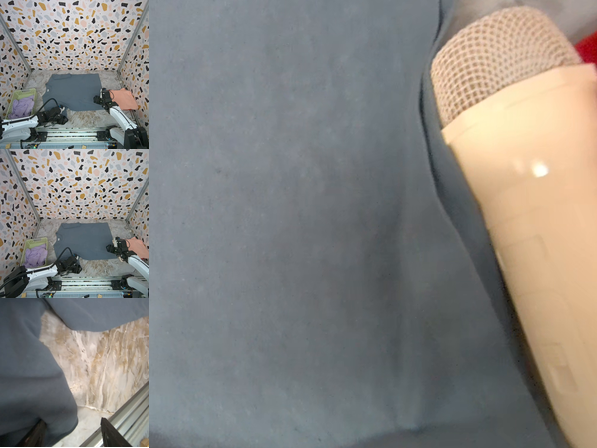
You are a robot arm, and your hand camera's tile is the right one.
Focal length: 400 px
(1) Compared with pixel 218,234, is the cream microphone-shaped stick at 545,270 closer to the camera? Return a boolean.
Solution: True
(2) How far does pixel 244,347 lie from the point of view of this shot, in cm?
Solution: I'd estimate 16.9 cm.
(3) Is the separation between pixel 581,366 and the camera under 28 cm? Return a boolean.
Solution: True
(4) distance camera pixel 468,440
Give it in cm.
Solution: 16.1 cm from the camera.
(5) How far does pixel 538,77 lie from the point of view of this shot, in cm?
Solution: Estimated at 13.9 cm.
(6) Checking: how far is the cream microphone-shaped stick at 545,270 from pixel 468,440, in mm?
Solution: Close to 66 mm.
